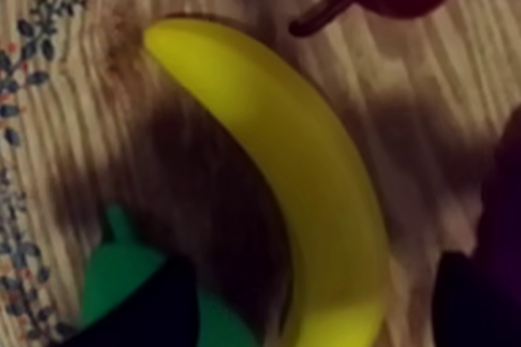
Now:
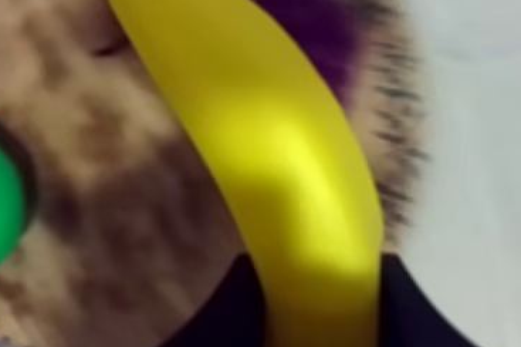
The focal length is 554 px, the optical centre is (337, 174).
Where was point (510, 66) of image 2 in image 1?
out of view
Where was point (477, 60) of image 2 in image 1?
out of view
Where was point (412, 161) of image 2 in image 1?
out of view
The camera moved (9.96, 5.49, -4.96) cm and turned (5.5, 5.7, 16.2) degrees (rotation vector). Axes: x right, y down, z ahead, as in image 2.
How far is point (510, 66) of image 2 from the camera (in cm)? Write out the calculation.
Same point in image 1: out of view, so can't triangulate
Estimated depth ≈ 32.4 cm
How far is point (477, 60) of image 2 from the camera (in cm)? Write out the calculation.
Same point in image 1: out of view, so can't triangulate
Estimated depth ≈ 31.6 cm
